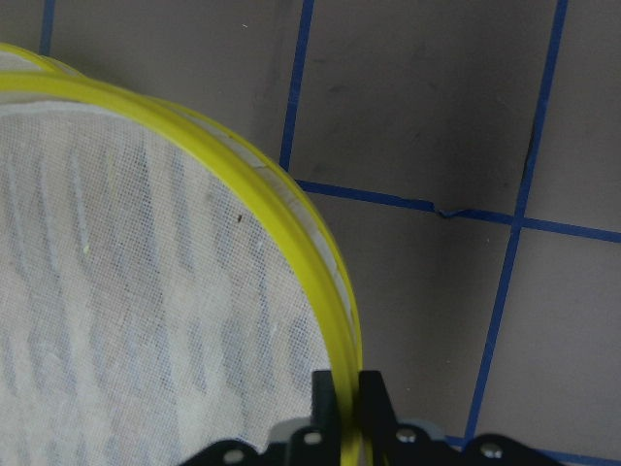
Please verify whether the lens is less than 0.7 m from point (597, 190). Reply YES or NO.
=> YES
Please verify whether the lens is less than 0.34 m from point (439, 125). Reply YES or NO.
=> NO
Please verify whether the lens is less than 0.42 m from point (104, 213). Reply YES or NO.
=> YES
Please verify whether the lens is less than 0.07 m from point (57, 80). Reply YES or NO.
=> NO
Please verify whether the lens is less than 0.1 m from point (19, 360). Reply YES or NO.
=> NO
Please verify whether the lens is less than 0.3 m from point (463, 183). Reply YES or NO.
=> NO
